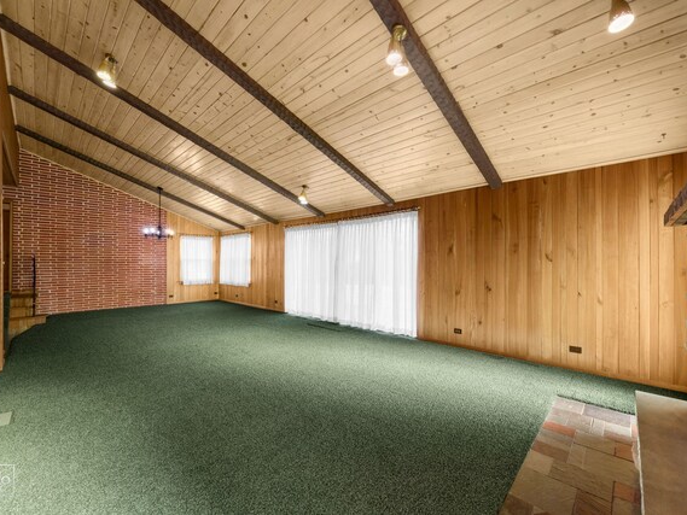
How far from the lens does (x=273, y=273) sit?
789 centimetres

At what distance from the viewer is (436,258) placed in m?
4.76

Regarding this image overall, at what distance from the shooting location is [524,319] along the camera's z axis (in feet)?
12.7

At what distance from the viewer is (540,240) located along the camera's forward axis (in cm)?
378

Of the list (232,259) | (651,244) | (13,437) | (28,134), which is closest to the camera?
(13,437)

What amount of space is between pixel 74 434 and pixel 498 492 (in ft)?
8.95

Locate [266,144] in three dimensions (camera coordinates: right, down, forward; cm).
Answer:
(-104, -153, 423)

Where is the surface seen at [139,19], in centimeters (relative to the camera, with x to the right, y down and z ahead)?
(-181, -211, 281)

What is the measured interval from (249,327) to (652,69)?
5983 mm

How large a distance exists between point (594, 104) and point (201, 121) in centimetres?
422

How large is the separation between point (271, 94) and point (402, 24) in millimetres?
1634

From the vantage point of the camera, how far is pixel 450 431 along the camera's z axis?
224 centimetres

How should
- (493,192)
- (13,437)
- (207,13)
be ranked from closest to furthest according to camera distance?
(13,437), (207,13), (493,192)

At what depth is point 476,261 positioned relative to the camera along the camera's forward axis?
4.31m

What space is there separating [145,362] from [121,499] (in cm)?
248

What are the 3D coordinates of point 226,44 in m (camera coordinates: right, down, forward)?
(-1.05, -1.91, 2.82)

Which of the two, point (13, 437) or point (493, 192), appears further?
point (493, 192)

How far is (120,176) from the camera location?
22.2ft

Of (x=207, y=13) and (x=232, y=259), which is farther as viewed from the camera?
(x=232, y=259)

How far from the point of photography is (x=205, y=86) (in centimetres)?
342

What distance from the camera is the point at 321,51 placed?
269 cm

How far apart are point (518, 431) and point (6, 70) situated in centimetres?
660
